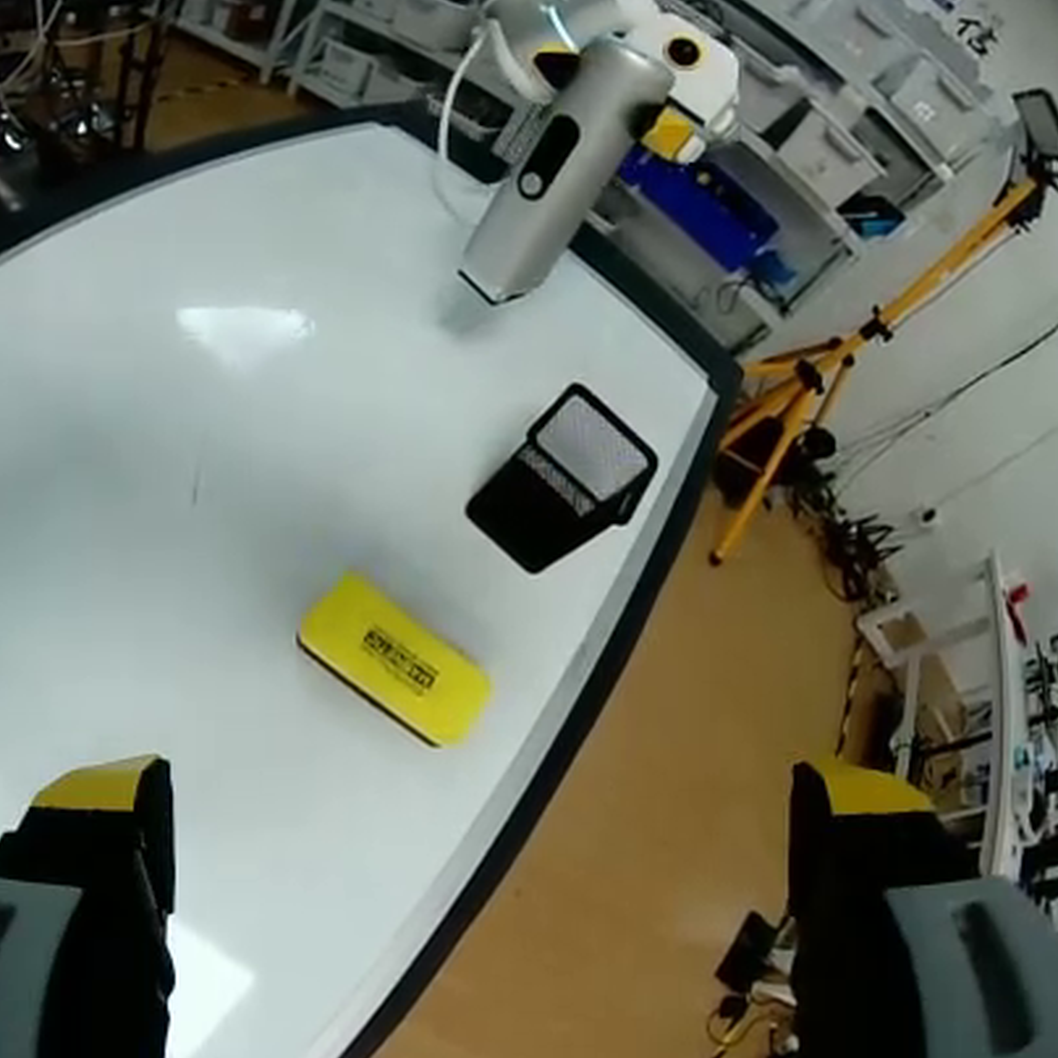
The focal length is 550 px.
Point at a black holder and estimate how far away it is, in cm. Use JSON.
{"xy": [569, 485], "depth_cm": 31.7}
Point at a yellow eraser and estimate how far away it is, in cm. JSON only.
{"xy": [354, 629], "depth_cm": 29.3}
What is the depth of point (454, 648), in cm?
34.3
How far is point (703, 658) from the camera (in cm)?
150.9
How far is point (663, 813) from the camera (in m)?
1.239
